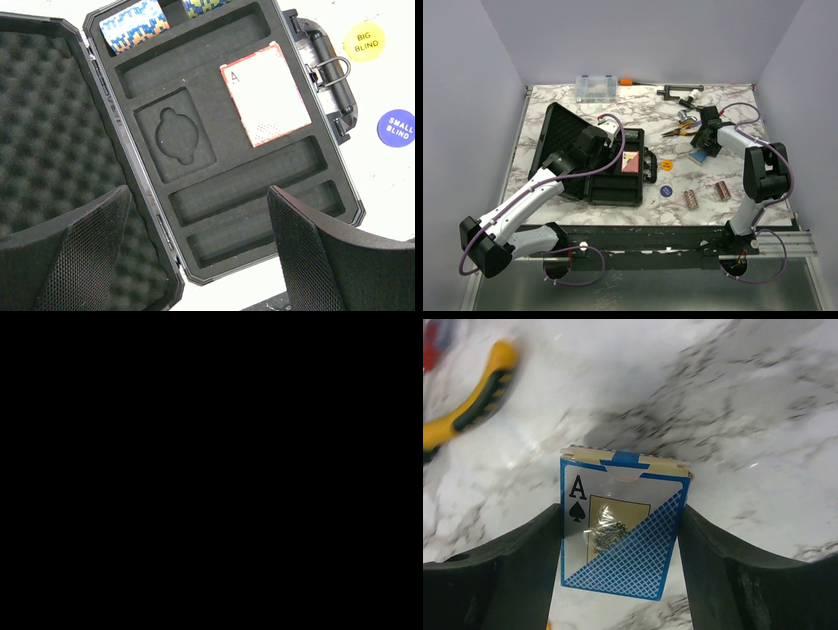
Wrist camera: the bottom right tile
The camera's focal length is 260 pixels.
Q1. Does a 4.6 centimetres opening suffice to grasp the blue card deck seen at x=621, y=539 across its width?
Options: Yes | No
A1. No

